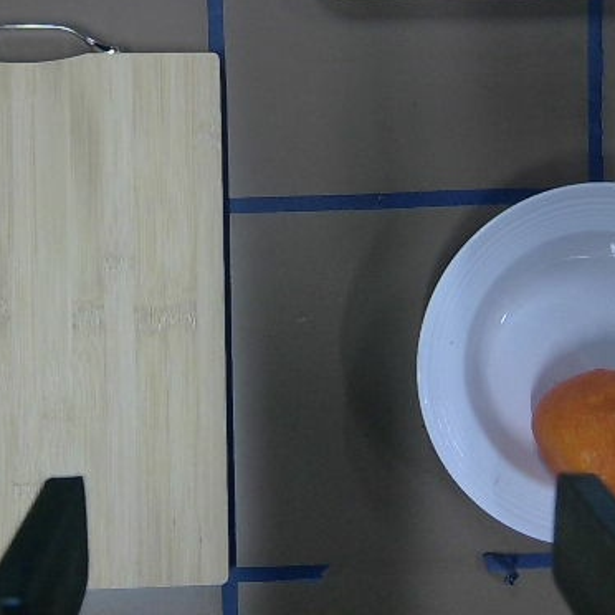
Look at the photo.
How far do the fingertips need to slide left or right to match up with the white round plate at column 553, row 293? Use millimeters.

177 to the right

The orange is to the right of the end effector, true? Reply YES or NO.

YES

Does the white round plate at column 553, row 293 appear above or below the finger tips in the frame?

above

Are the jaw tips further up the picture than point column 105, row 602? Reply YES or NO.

YES

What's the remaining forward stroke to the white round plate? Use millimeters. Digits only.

325

